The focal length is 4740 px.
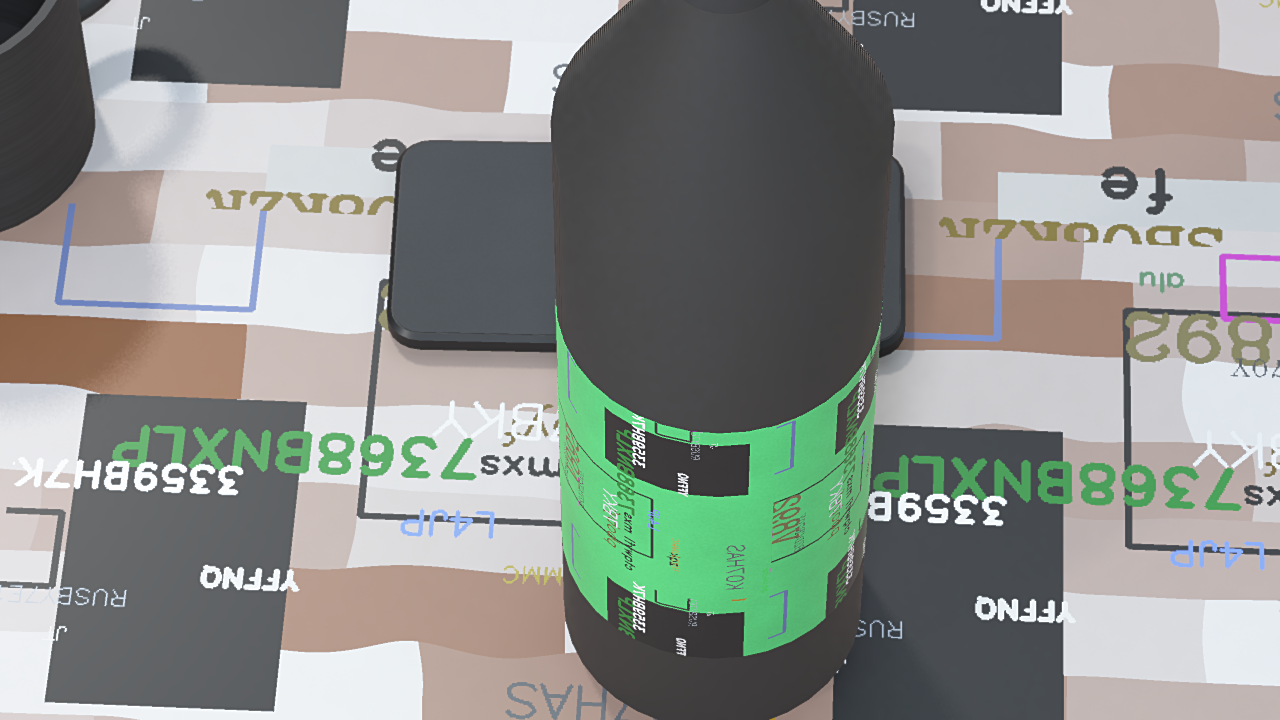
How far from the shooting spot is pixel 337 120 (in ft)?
4.939

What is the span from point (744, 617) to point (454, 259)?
0.626 ft

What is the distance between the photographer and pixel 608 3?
153.2 centimetres

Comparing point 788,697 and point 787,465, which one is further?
point 788,697

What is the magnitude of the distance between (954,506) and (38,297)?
291 millimetres

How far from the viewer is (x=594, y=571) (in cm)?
133.8

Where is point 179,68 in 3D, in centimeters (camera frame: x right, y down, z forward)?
(-14.7, -9.3, 151.7)

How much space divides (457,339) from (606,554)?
0.480ft

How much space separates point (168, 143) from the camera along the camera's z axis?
1500mm

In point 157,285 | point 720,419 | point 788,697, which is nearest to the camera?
point 720,419

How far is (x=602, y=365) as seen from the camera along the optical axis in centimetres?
124.8

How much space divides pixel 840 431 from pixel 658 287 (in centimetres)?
9.7

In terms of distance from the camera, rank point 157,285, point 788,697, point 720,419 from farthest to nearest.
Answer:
point 157,285 > point 788,697 > point 720,419

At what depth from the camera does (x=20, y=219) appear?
4.857 ft

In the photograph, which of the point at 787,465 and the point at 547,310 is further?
the point at 547,310

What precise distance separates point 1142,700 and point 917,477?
10.0 centimetres

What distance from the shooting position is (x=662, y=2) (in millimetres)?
1167

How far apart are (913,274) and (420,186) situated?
156 millimetres

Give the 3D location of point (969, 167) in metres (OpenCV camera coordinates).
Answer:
(0.104, -0.061, 1.494)

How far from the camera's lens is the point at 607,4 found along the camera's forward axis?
1532 mm

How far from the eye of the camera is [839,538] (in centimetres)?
132.4

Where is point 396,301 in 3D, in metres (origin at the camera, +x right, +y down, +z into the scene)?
(-0.075, -0.018, 1.455)
